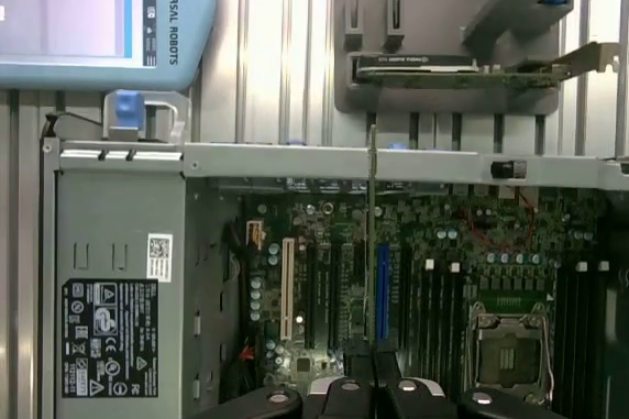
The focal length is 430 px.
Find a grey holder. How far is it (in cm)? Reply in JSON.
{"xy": [467, 2], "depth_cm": 39.2}
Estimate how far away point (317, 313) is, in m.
0.378
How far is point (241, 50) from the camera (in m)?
0.388
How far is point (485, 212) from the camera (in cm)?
38.2
